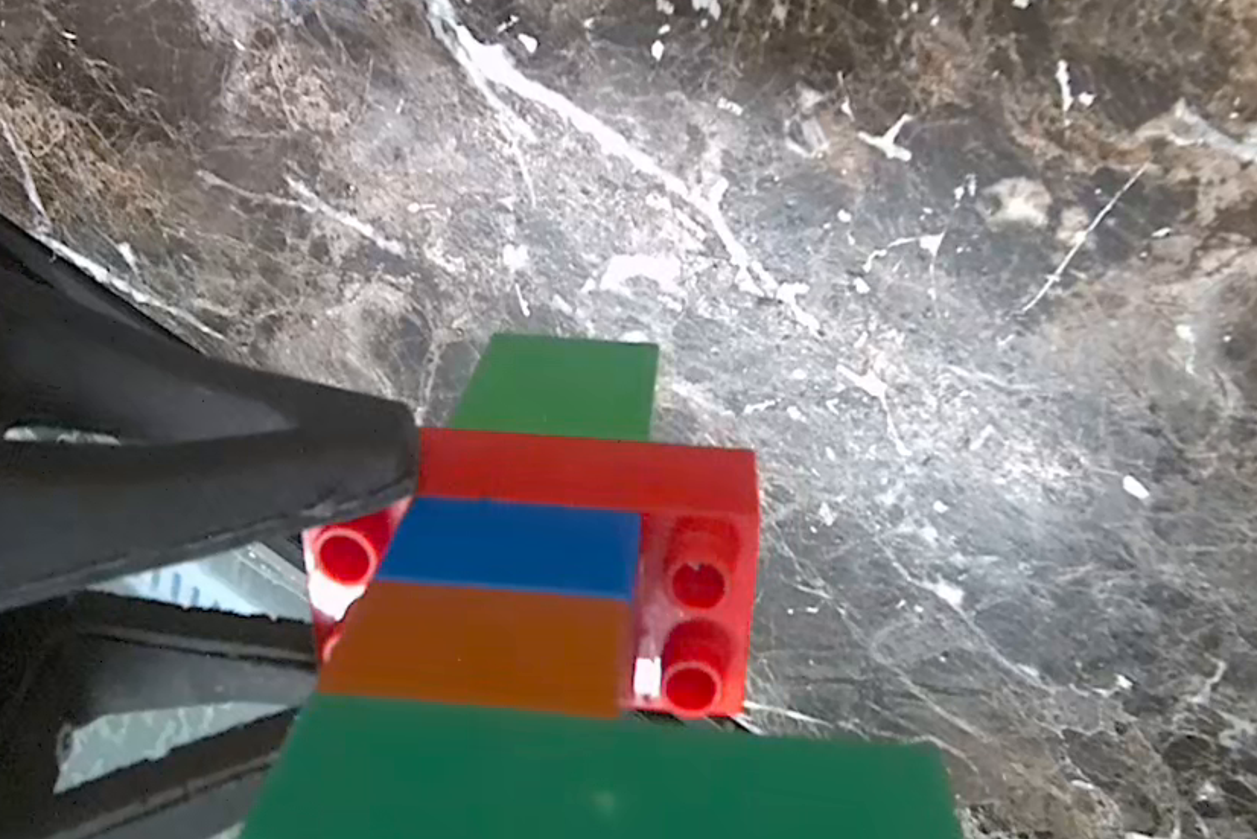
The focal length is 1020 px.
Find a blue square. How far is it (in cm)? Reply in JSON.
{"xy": [466, 539], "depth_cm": 12.8}
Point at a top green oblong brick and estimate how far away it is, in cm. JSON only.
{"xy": [547, 387], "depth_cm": 17.1}
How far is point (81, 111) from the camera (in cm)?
36.5
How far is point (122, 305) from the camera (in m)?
0.393
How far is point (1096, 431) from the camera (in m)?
0.268
